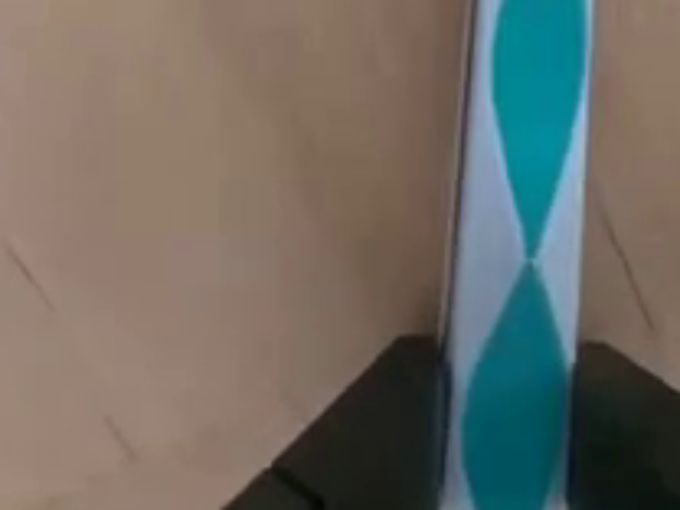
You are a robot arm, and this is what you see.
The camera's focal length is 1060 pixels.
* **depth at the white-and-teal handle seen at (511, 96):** 4 inches
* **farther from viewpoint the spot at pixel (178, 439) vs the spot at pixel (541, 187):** the spot at pixel (178, 439)
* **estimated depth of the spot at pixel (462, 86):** 4 inches
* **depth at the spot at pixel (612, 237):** 4 inches
